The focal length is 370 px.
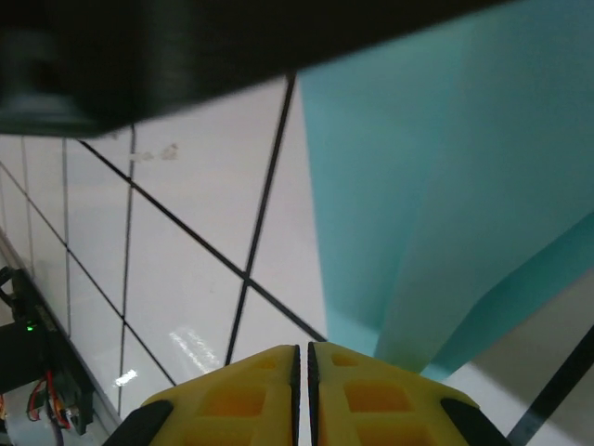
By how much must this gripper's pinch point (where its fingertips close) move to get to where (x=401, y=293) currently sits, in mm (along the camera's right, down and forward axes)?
(28, -15, 12)

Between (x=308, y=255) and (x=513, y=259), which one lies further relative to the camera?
(x=308, y=255)

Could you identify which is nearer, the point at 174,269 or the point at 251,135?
the point at 251,135

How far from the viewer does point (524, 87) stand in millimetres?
77

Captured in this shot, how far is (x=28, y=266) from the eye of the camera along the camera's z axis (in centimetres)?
40.0

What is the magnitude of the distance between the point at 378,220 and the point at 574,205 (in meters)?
0.046

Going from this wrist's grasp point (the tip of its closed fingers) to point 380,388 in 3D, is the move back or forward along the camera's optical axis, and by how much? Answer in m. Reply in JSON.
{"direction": "back", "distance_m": 0.023}

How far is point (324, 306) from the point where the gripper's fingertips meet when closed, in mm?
34

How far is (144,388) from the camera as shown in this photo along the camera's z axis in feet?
0.800

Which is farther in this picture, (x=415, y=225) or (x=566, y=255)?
(x=415, y=225)

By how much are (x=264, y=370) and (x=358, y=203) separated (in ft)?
0.183

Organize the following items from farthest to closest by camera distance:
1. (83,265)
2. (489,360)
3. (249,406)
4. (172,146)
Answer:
(83,265)
(172,146)
(489,360)
(249,406)

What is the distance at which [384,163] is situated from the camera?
101mm

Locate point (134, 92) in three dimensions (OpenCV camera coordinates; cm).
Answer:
(-1.4, -1.2, 3.2)

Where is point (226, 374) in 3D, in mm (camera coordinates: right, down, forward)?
(-14, 29, 72)

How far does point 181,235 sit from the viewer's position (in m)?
0.177

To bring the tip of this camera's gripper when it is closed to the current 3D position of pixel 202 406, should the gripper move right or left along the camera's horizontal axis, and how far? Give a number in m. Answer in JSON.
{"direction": "left", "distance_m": 0.018}

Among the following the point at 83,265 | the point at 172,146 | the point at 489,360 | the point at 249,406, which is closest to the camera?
the point at 249,406

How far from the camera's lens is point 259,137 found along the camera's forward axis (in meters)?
0.131

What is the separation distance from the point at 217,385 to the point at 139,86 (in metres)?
0.057

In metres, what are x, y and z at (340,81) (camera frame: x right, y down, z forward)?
(0.013, -0.042, 0.106)

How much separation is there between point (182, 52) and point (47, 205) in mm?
352

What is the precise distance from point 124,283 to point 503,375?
216mm

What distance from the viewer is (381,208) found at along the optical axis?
0.104 m

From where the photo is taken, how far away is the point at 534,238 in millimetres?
81

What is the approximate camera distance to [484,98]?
0.082 m
